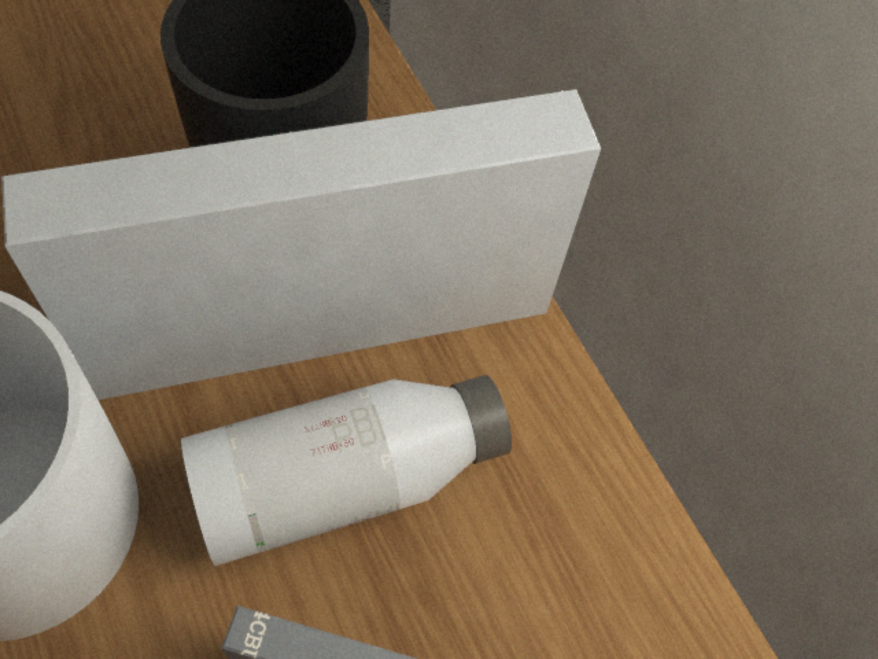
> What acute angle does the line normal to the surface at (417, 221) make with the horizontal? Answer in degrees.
0
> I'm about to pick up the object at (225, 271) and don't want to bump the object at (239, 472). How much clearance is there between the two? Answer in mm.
28
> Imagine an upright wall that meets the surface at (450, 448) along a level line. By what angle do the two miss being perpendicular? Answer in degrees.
48
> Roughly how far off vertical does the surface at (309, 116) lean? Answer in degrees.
0
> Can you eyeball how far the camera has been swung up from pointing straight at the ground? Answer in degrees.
29
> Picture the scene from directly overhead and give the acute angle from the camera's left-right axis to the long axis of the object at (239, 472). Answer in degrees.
19
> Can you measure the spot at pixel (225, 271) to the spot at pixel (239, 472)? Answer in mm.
66
